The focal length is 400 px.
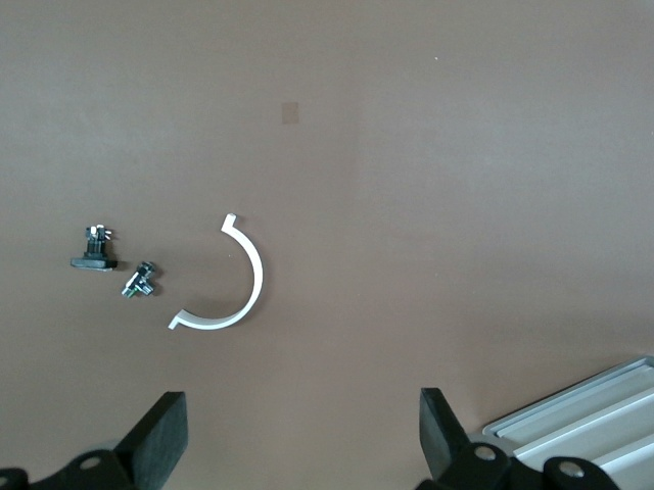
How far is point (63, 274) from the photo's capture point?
23.58 inches

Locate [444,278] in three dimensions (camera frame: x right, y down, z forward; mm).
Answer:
(169, 43, 588)

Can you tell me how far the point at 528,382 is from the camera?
61.0 centimetres

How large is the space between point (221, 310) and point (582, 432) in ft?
1.730

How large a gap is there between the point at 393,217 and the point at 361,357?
22.0 centimetres

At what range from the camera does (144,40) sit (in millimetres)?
545

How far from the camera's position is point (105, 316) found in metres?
0.609

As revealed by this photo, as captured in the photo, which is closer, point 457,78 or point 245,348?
point 457,78

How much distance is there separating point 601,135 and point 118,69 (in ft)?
2.247

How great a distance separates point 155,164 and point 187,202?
70 mm

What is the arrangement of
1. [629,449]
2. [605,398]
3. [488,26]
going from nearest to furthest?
[629,449] < [488,26] < [605,398]

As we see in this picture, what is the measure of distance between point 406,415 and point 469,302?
20.7cm

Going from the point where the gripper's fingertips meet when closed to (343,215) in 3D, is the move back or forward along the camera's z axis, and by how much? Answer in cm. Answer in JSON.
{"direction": "forward", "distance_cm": 41.3}

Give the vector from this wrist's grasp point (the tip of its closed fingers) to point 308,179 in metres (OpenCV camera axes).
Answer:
(-0.021, -0.163, 0.406)

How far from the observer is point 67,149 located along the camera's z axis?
570mm

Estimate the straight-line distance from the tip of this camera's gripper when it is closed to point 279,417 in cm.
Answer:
51.3

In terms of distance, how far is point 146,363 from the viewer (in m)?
0.619

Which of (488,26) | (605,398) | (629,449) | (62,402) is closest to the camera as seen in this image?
(629,449)

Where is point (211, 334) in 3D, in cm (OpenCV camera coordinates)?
(-18.4, 13.1, 61.0)

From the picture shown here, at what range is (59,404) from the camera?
2.076 feet

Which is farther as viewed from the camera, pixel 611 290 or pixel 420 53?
pixel 611 290

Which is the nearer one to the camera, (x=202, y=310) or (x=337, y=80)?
(x=337, y=80)

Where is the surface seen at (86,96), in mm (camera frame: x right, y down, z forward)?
(-347, -218, 558)

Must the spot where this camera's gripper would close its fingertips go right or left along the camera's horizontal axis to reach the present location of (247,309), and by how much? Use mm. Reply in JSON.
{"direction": "left", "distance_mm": 112}

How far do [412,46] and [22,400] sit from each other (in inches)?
31.72

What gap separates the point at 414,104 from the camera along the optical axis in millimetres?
551

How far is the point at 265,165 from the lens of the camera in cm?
56.9
